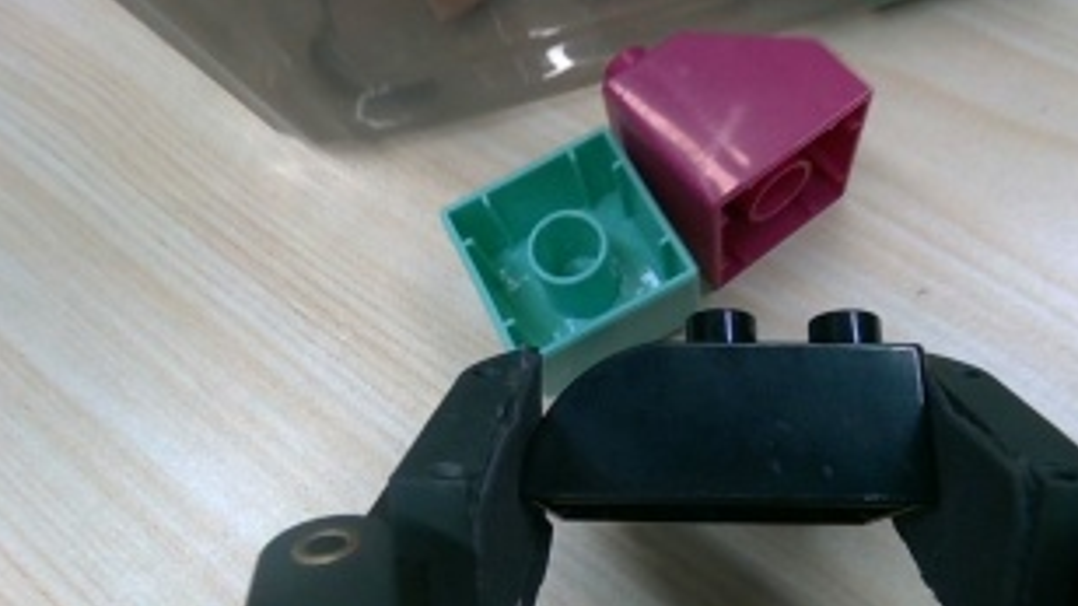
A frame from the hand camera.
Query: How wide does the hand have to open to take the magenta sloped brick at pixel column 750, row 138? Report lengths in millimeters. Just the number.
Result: 35
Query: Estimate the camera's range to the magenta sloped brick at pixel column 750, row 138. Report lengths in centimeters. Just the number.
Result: 11.5
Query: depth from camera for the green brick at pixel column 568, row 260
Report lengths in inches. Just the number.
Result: 5.1
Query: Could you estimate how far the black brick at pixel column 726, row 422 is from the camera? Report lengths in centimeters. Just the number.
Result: 8.0
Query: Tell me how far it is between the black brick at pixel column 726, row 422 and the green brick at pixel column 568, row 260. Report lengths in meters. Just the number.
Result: 0.060
